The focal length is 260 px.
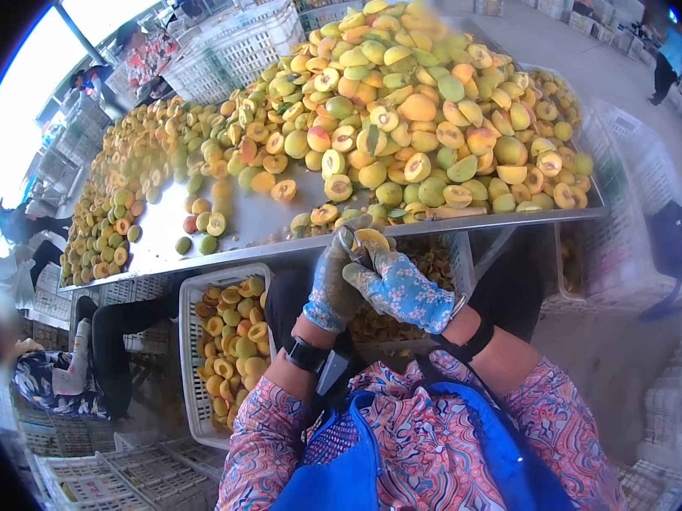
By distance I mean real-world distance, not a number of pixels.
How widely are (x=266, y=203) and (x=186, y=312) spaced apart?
0.461 metres

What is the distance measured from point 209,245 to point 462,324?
1.921 ft

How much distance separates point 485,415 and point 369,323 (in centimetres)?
49.8

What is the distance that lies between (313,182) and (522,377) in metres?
0.563

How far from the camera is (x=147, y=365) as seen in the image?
96.7 cm

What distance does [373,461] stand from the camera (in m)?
0.167

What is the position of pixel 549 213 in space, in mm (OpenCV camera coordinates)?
(403, -87, 388)

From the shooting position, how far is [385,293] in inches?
11.25

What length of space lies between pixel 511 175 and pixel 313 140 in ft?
1.392

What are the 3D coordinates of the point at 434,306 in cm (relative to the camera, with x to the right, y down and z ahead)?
(10.5, 5.8, 28.0)

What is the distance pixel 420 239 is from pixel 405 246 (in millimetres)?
58

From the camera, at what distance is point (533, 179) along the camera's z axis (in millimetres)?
431

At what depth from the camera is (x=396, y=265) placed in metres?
0.292

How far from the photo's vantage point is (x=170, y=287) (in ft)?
3.484

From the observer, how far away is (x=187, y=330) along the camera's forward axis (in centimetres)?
71.3

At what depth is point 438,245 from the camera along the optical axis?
818mm

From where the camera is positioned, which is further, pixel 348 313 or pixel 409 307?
pixel 348 313

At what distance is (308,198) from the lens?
0.582 metres

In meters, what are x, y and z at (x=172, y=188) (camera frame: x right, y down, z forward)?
(-0.591, -0.236, 0.759)
